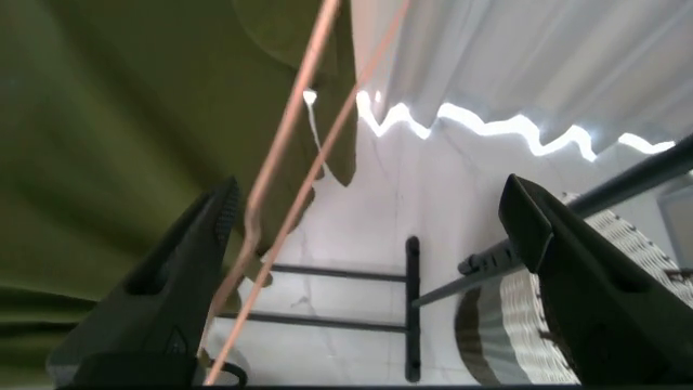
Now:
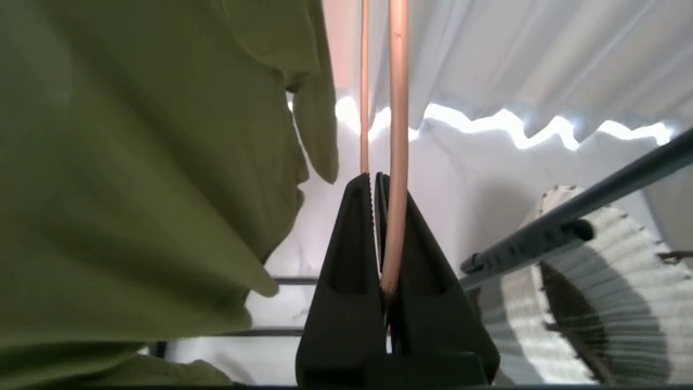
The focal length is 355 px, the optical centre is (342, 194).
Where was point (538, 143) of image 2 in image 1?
[555, 150]
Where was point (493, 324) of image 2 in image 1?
[489, 328]
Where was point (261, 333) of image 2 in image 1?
[257, 317]
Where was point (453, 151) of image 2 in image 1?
[465, 152]
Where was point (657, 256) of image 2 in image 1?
[664, 272]
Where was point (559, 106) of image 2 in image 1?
[577, 115]
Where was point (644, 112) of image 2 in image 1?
[669, 127]
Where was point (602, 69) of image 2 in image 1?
[626, 79]
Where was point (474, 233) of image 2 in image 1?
[480, 234]
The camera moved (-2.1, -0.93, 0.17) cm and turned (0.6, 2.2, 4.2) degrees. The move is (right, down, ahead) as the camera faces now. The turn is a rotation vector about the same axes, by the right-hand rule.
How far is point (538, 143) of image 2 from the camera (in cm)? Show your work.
Match in image 1: (555, 150)
Lens distortion: small
With the camera's turn undone = (555, 150) rotated by (-0.6, -2.2, -4.2) degrees = (533, 140)
Parallax in x = 533 - 538 = -5 px, too small to triangulate
Estimated depth: about 127.5 cm
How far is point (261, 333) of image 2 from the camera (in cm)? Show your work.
Match in image 1: (257, 317)
Lens distortion: small
With the camera's turn undone = (257, 317) rotated by (-0.6, -2.2, -4.2) degrees = (252, 329)
Parallax in x = 252 - 261 = -9 px, too small to triangulate
Estimated depth: about 99.1 cm
